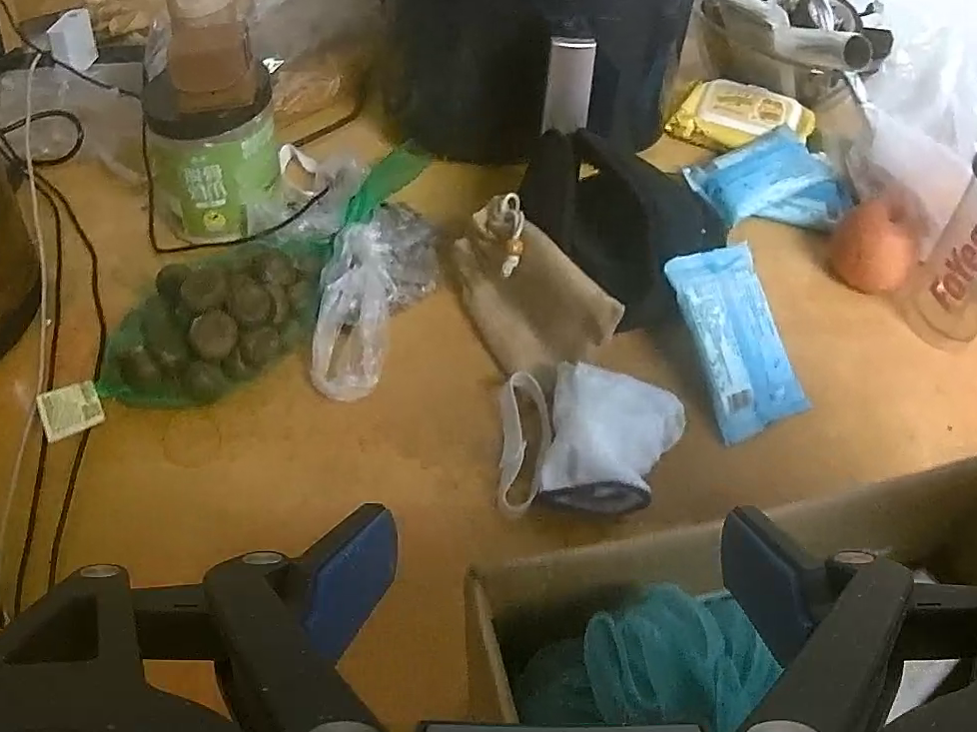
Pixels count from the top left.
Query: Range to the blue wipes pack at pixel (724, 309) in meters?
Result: 0.470 metres
